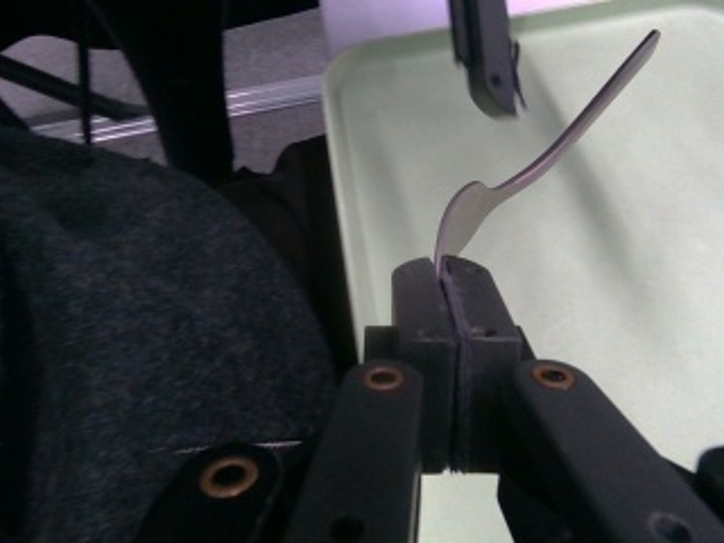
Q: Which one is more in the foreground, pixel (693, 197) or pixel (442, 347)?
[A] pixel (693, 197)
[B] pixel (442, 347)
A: [B]
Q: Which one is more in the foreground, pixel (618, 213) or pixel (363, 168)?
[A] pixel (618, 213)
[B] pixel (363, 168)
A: [A]
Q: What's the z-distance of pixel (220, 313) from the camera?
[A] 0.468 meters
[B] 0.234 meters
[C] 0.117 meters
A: [B]
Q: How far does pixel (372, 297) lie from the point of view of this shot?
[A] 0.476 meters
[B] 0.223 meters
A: [B]
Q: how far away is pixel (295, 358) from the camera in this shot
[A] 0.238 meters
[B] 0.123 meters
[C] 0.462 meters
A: [A]
